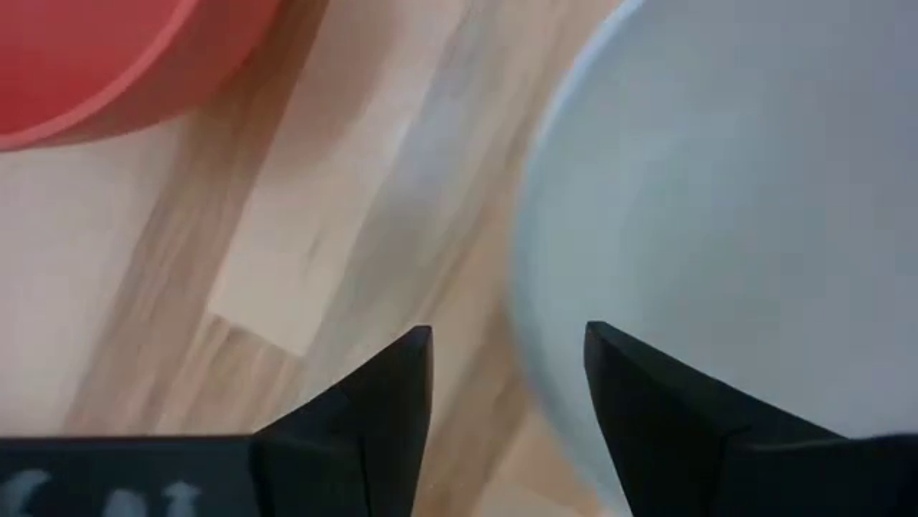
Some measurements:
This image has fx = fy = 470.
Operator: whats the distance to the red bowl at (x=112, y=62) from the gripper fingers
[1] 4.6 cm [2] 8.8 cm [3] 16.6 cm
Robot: 3
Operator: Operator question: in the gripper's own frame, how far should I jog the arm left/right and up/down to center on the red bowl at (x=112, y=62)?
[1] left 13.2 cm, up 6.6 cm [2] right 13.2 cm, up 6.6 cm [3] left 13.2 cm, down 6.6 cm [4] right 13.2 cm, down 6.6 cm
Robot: 1
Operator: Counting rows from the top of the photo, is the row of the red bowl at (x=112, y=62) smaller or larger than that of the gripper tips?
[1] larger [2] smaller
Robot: 2
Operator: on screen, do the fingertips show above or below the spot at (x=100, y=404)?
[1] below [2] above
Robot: 2
